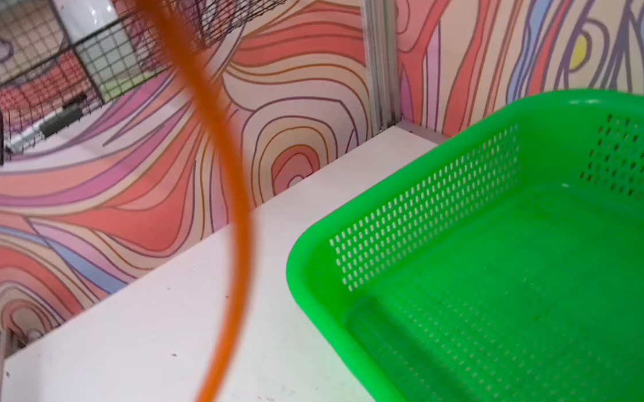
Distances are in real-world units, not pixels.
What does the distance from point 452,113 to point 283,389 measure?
463 mm

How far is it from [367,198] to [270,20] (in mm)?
309

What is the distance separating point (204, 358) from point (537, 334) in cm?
32.3

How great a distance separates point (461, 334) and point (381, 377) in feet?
0.48

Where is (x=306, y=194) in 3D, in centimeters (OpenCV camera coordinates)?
(-3.1, -0.8, 61.3)

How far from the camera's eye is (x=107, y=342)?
450mm

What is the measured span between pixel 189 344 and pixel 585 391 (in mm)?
366

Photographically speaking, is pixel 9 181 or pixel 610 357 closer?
pixel 610 357

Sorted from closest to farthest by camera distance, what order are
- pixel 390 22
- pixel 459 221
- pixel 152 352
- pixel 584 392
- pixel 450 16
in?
pixel 584 392, pixel 152 352, pixel 459 221, pixel 450 16, pixel 390 22

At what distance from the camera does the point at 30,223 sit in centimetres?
47.3

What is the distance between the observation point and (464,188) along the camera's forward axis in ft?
1.57

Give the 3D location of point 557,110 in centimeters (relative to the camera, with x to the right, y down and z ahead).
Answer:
(23.5, -8.6, 48.8)

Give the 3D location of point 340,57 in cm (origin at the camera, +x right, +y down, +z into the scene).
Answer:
(2.0, -21.4, 66.4)

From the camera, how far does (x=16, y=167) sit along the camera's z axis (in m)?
0.44

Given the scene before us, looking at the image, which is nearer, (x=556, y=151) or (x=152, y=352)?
(x=152, y=352)

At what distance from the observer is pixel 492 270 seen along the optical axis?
0.45 m

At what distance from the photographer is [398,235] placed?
449 mm

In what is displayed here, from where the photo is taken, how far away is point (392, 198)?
429 mm

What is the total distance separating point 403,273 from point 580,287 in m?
0.15

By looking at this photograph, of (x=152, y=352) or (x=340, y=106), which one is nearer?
(x=152, y=352)

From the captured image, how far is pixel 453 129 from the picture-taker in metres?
0.67

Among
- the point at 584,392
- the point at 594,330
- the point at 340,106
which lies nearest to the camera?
the point at 584,392

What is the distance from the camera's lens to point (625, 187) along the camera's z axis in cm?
47.6
